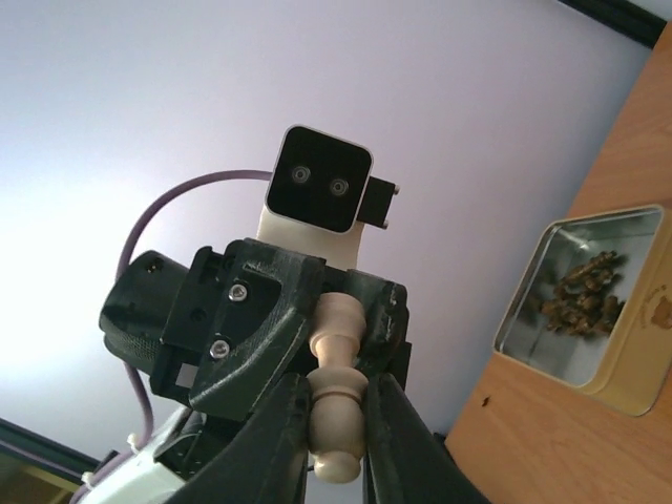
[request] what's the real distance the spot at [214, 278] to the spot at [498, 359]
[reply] ~53.3 centimeters
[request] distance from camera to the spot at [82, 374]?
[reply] ~68.5 centimeters
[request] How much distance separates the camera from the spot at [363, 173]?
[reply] ~18.7 centimeters
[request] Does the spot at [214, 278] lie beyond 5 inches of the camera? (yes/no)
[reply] yes
